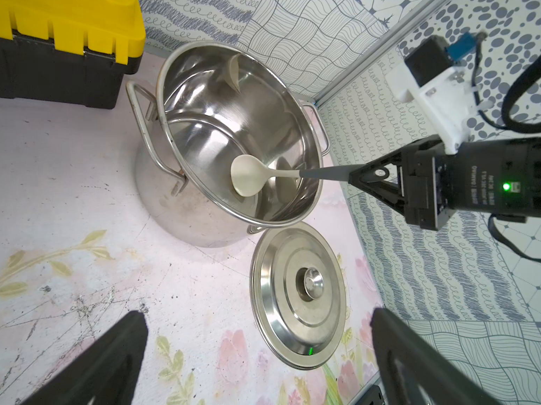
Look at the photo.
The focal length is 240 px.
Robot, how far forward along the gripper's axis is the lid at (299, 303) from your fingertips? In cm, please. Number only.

25.0

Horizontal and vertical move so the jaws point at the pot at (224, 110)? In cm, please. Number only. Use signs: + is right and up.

[-6.6, +0.7]

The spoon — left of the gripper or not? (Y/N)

Y

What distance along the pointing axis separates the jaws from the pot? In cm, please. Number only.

42.0

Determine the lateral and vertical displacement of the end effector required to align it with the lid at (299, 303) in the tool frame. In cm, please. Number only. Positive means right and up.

[+7.9, -30.2]

